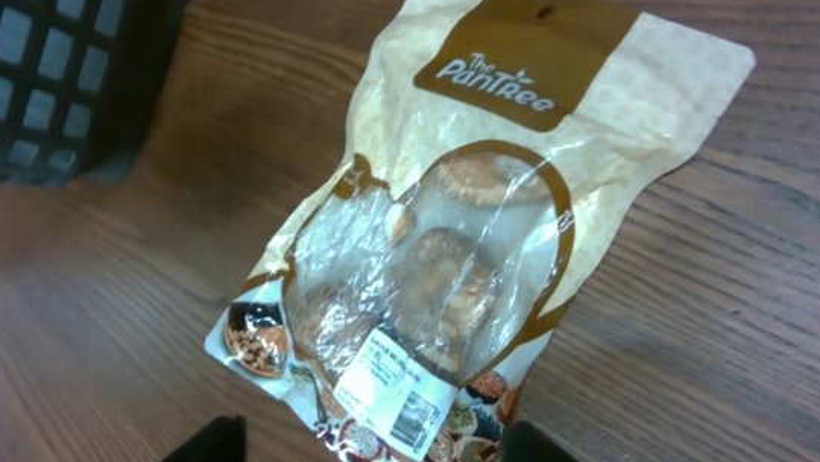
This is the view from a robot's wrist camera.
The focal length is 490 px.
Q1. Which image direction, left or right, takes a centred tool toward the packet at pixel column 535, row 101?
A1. right

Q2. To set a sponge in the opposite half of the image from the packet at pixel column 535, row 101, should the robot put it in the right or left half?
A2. left

